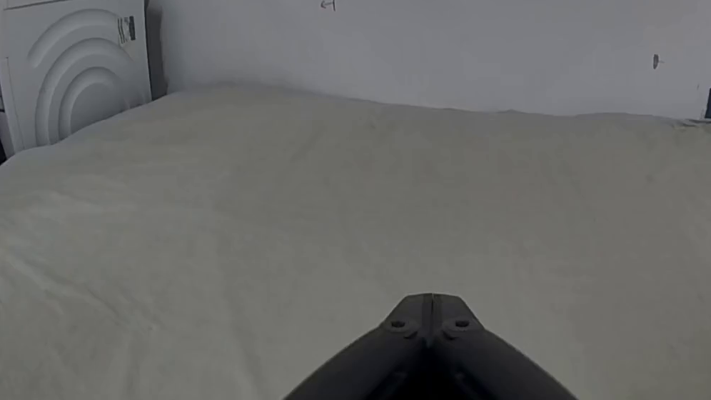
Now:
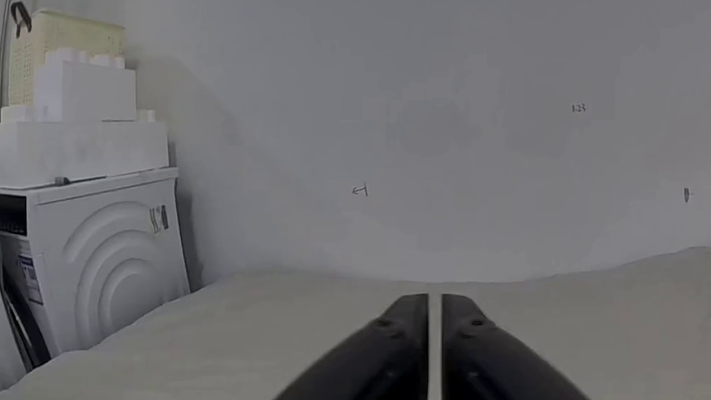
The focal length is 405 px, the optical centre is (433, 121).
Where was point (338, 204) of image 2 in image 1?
[305, 17]
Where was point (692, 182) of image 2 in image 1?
[662, 50]
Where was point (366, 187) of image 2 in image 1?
[334, 1]
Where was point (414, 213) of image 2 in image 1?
[379, 31]
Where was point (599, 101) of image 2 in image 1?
out of view
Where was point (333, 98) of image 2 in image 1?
out of view
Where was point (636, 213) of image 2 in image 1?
[601, 66]
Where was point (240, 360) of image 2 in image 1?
[186, 147]
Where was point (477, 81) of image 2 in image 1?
out of view
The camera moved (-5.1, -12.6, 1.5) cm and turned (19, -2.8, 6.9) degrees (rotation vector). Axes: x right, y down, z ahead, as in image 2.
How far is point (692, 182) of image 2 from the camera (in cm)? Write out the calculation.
Match in image 1: (662, 50)
Lens distortion: too large to triangulate
Depth by eye ≈ 107.0 cm
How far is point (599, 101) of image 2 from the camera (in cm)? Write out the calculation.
Match in image 1: out of view, so can't triangulate
Depth by eye ≈ 110.7 cm
